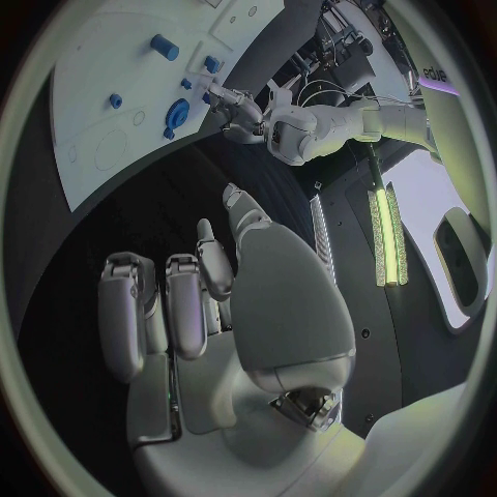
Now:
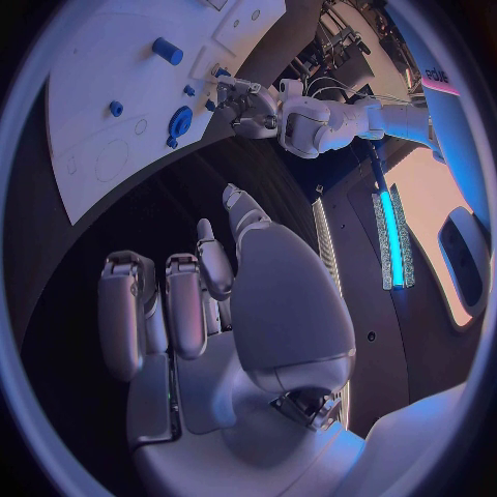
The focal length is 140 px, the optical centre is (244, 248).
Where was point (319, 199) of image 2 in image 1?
[317, 196]
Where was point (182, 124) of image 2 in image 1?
[179, 116]
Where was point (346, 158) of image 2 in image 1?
[345, 156]
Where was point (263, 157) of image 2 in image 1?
[261, 153]
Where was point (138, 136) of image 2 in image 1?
[136, 126]
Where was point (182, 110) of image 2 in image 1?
[179, 102]
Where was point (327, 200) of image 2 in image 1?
[325, 197]
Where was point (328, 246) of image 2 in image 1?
[325, 244]
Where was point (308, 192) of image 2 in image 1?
[306, 188]
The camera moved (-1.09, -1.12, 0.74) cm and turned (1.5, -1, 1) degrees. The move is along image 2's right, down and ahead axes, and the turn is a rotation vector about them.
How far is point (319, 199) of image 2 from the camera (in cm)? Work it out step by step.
Same point in image 1: (317, 196)
Lens distortion: too large to triangulate
Depth ≈ 269.9 cm
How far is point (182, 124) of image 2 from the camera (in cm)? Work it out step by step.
Same point in image 1: (179, 116)
Lens distortion: too large to triangulate
Depth ≈ 22.9 cm
